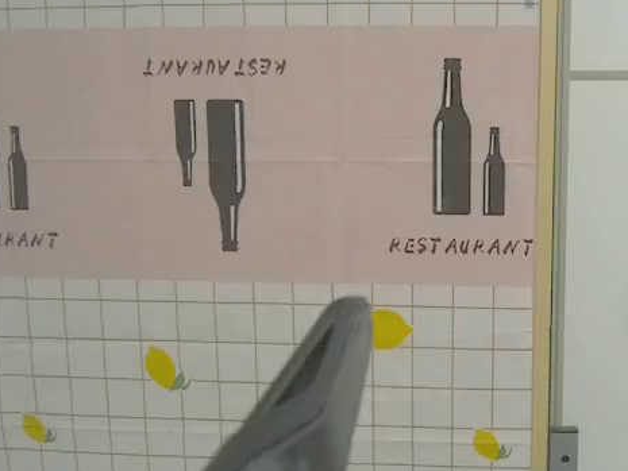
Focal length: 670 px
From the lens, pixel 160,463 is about 923mm away.
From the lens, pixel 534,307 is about 754mm away.
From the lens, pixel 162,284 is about 899mm away.
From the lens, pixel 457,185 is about 780mm away.
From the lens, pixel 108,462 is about 944mm away.
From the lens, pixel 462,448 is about 796mm away.
